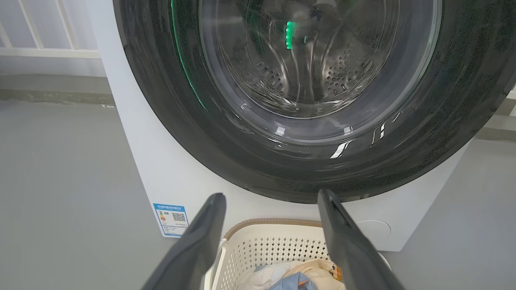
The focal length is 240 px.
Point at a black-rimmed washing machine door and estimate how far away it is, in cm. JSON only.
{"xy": [451, 109], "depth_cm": 30.8}
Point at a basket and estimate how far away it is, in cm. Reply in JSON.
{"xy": [269, 247], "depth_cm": 50.2}
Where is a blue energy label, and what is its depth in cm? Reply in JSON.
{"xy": [170, 219], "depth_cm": 51.2}
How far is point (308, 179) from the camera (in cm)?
39.0
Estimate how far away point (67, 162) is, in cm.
78.1
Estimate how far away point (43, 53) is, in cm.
109.4
